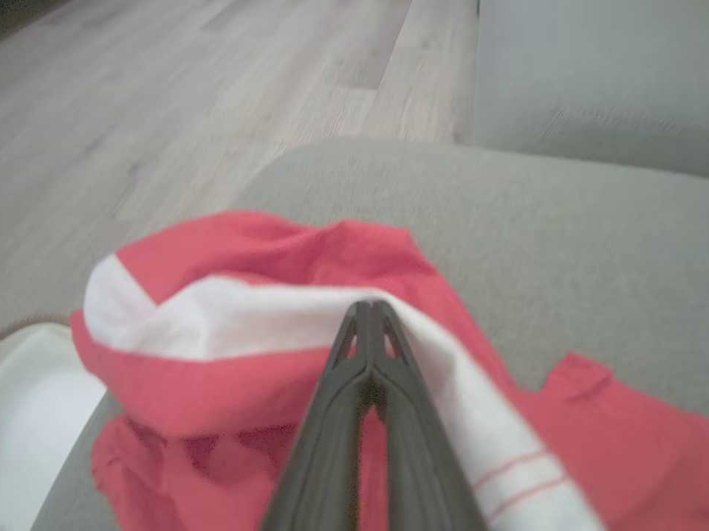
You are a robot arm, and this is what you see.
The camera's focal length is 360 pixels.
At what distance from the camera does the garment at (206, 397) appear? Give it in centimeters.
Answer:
about 13.2 centimeters
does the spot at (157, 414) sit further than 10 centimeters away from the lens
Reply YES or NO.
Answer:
YES
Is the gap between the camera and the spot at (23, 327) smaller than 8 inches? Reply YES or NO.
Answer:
NO
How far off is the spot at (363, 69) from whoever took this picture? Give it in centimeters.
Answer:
about 112.5 centimeters
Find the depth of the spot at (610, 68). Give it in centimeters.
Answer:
about 39.4 centimeters
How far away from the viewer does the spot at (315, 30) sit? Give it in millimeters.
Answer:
about 1310 millimeters
